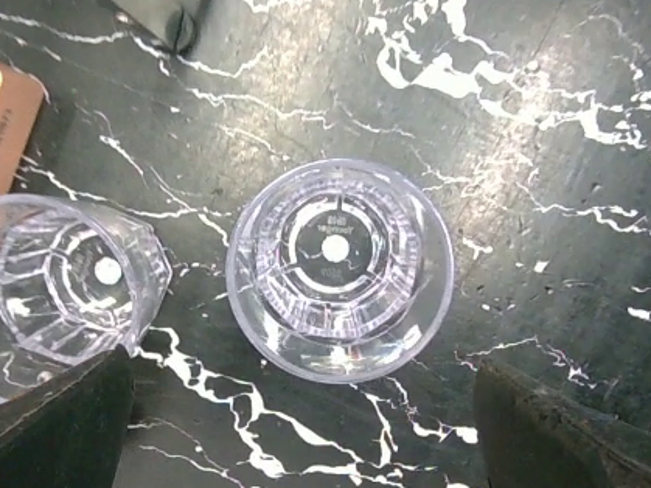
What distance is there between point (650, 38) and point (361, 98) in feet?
0.463

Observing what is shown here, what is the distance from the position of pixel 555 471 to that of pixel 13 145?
0.927ft

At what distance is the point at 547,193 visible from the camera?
0.310m

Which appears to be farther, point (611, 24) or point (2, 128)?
point (611, 24)

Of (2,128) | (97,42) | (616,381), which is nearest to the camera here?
(2,128)

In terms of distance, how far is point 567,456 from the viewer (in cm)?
9.2

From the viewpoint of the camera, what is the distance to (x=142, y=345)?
1.033 ft

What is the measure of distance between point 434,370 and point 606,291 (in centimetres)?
9.7

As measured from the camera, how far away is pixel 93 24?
29.8cm

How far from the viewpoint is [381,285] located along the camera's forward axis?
12.26 inches

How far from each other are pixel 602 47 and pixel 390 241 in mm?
137

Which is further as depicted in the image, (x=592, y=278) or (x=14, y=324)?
(x=592, y=278)

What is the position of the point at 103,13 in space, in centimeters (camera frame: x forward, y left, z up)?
(29.8, 10.7, 11.1)

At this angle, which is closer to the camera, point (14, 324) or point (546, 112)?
point (14, 324)

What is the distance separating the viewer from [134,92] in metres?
0.302

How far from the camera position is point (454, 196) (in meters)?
0.310

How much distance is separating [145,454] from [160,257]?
0.111m

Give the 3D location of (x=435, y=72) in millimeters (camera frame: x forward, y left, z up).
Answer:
(303, -53, 82)

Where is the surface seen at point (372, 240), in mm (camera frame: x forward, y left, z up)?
(310, -23, 2)

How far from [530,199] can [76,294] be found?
0.777 ft

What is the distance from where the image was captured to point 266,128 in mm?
305

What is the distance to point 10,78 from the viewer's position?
0.267 metres

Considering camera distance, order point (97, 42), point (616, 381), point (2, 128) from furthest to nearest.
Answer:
1. point (616, 381)
2. point (97, 42)
3. point (2, 128)
